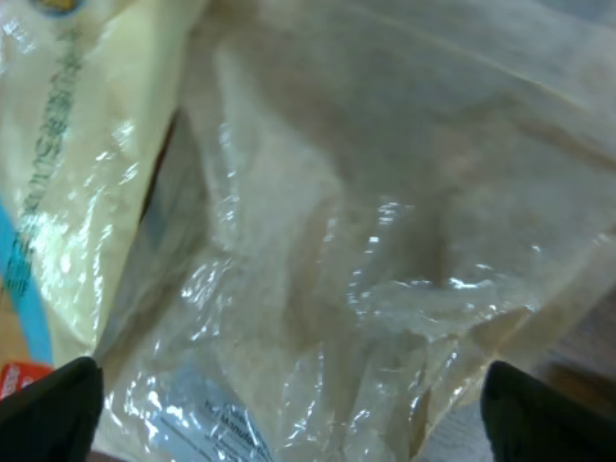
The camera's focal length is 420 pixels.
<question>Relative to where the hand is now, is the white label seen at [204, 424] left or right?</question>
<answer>left</answer>
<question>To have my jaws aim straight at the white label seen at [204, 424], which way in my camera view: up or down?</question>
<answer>down</answer>
